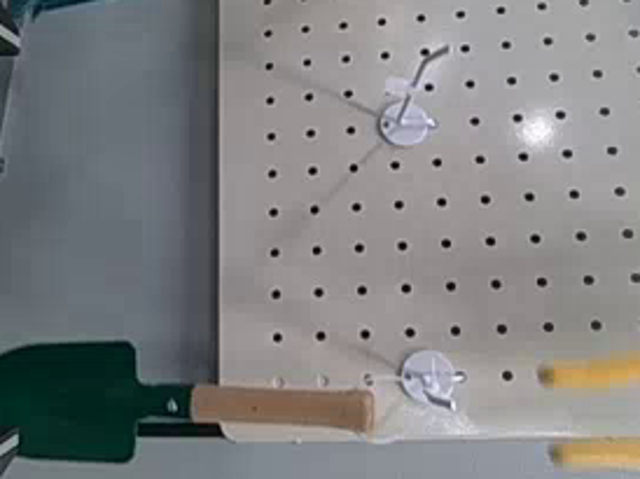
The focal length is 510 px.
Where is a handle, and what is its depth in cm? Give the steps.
Position in the image: (314, 407)
Opposite edges: (192, 406), (372, 412)
Span in pixels = sqrt((372 - 192)^2 + (412 - 406)^2) = 180 px
Physical span ≈ 8.7 cm
Distance from the camera = focal length * physical span / span in pixels = 510 * 8.7 / 180 = 24.6 cm
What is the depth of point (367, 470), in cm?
33.9
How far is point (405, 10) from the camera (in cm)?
38.2
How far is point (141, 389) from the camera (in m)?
0.255
